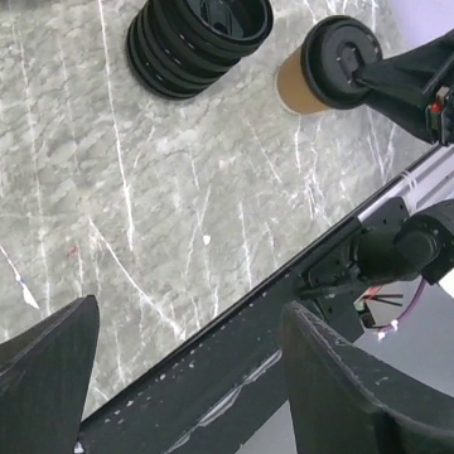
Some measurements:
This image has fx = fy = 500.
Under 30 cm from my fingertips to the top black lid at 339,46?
No

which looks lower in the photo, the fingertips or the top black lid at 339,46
The fingertips

